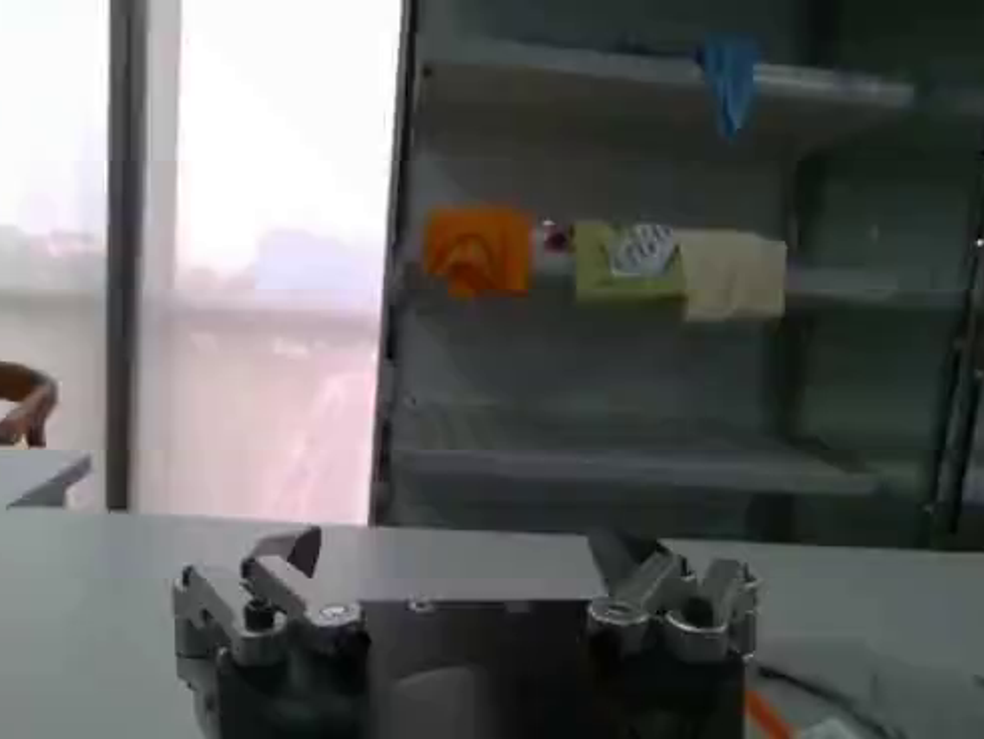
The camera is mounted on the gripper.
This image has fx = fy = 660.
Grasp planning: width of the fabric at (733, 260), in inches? 7.4 in
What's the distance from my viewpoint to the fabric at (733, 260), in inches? 45.8 in
